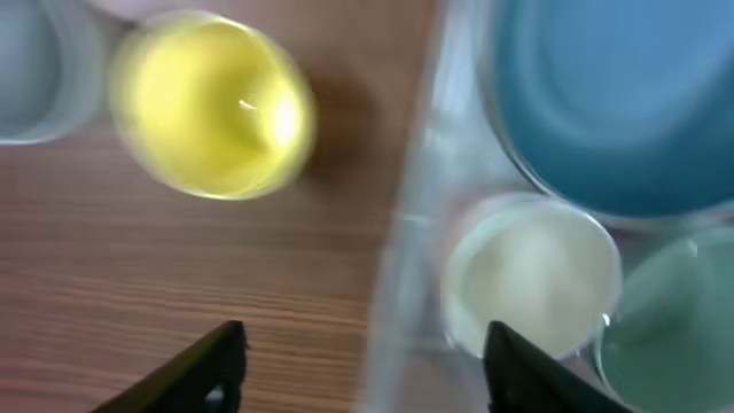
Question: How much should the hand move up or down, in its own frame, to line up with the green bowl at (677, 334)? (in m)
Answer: It's 0.122 m down in the gripper's frame.

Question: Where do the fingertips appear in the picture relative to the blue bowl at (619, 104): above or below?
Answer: The fingertips appear below the blue bowl at (619, 104) in the picture.

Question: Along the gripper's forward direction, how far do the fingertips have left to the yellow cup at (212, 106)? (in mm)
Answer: The yellow cup at (212, 106): 152 mm.

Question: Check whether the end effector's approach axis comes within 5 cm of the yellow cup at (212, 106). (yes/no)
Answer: no

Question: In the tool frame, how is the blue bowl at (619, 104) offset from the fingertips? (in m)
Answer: It's 0.164 m to the right, 0.026 m up and 0.174 m forward.

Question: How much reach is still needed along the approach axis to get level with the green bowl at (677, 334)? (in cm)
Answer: Something like 12.3 cm.

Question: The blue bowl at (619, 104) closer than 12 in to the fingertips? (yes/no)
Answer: yes

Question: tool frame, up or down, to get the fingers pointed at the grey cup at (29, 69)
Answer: In the tool frame, pointing straight at the grey cup at (29, 69) requires the gripper to move up.

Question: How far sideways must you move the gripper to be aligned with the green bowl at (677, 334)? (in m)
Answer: 0.218 m to the right, more or less.

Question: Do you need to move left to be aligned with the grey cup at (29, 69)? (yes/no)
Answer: yes

